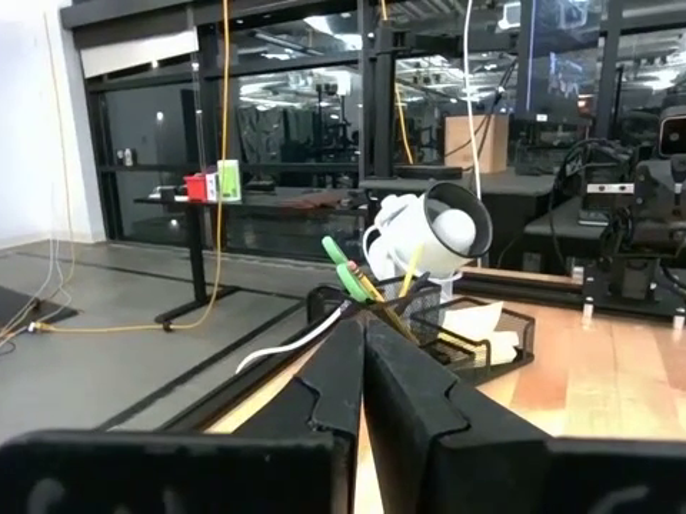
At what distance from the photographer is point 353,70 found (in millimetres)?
3546

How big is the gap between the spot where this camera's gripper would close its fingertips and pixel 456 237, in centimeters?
52.9

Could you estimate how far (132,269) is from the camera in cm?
383.8

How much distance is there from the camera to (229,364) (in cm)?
222.7

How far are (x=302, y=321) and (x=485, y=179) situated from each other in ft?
5.820

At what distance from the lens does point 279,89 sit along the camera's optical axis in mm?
3777

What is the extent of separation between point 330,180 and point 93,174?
2732 millimetres

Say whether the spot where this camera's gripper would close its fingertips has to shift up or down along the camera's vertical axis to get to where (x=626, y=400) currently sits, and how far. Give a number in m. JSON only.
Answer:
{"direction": "down", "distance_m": 0.122}

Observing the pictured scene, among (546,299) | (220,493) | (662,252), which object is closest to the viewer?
(220,493)

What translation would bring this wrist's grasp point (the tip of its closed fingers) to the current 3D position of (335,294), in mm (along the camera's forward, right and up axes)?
(590, -17, -37)

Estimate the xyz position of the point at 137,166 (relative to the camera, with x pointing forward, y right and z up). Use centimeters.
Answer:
(451.8, -205.3, 90.6)

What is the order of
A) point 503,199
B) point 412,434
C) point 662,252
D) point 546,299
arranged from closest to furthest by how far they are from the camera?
point 412,434 < point 662,252 < point 546,299 < point 503,199

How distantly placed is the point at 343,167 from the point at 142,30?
7.713ft

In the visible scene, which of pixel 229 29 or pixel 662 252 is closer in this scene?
pixel 662 252

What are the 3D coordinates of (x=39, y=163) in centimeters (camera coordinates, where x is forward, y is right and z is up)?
(426.2, -291.4, 89.8)

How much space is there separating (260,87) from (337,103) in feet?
2.327

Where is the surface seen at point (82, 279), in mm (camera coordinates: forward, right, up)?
(3573, -2087, -178)

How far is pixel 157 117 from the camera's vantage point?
4370 mm

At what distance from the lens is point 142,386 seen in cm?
204.5

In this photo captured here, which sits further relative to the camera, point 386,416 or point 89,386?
point 89,386

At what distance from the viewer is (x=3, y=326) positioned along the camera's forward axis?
2.623 metres

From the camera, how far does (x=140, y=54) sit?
4.166 meters

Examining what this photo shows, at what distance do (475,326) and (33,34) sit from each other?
5167mm

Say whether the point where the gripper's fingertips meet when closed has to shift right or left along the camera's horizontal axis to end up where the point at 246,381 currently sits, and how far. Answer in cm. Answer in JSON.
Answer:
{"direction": "left", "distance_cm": 10.7}

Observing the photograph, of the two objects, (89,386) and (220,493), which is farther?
(89,386)

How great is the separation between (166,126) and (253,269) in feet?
5.743

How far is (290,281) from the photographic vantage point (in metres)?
3.441
